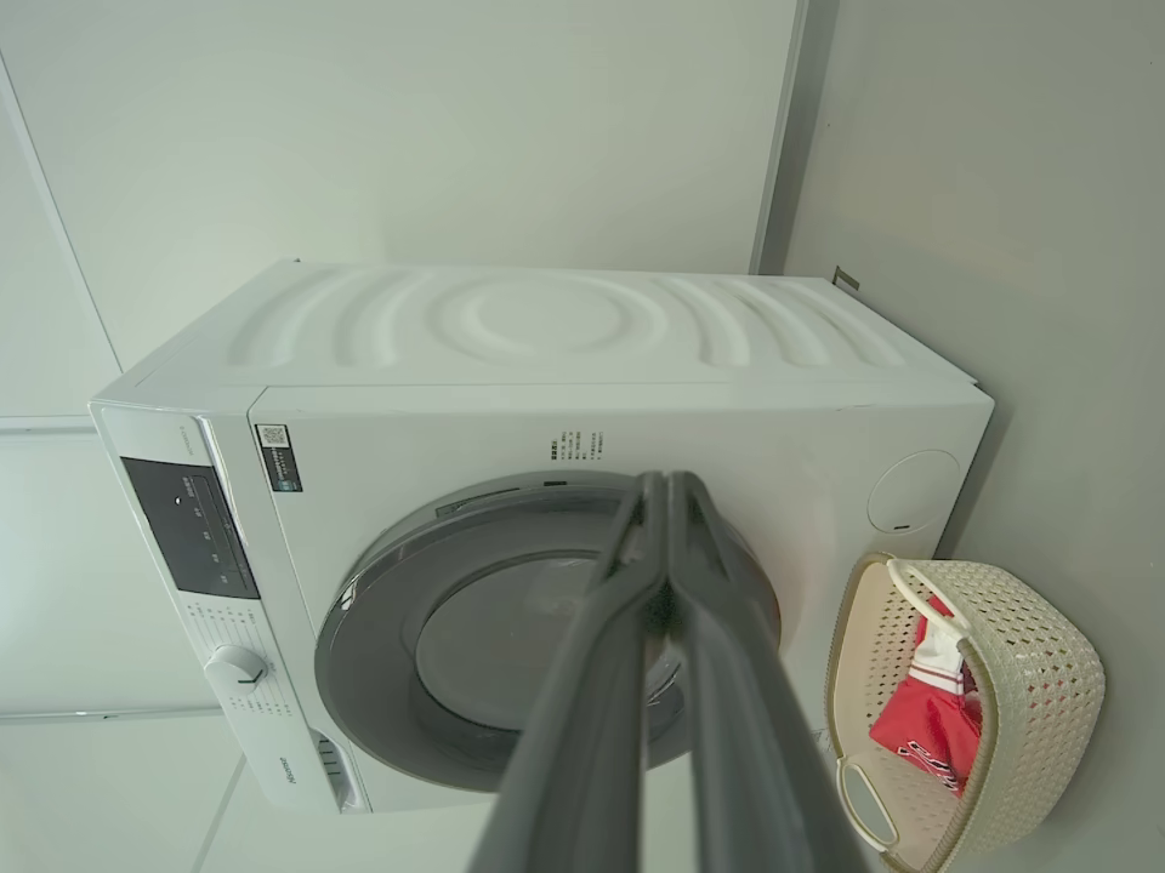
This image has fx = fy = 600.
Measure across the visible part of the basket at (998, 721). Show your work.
True span: about 25.1 cm
Endpoints: (829, 707), (1091, 730)
Span in pixels = sqrt((1091 - 829)^2 + (730 - 707)^2) = 263 px
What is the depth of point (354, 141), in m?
0.891
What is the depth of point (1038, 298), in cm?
52.6
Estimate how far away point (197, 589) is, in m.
0.585
